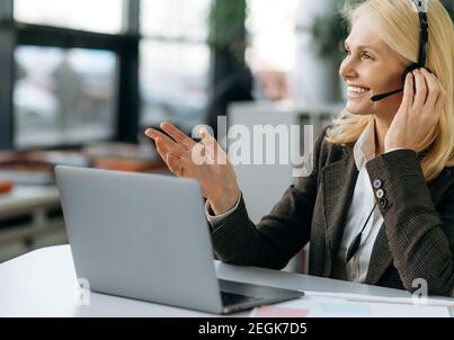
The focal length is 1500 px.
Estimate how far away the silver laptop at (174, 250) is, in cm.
230.0
